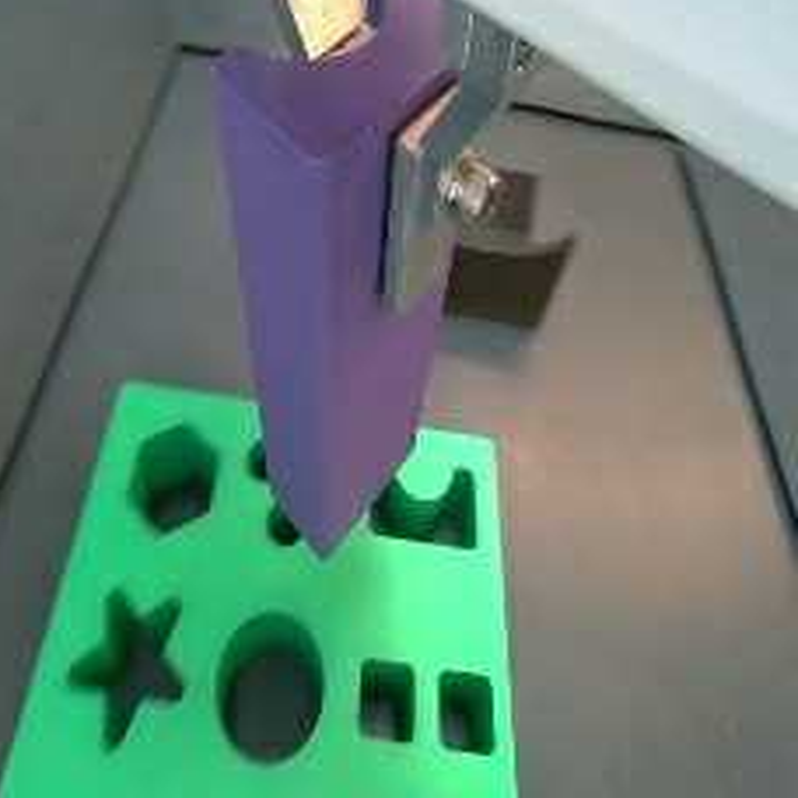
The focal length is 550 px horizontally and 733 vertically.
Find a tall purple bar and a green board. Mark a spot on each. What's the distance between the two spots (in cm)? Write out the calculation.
Tall purple bar: at (341, 379), depth ≈ 15.4 cm
Green board: at (183, 579), depth ≈ 28.3 cm
Difference across the image ≈ 11.5 cm
Depth difference = 28.3 − 15.4 = 12.9 cm
Total distance = √(difference across the image² + depth difference²) = √(11.5² + 12.9²) = 17.3 cm
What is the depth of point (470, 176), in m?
0.116
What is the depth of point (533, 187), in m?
0.473
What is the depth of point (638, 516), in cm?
37.2
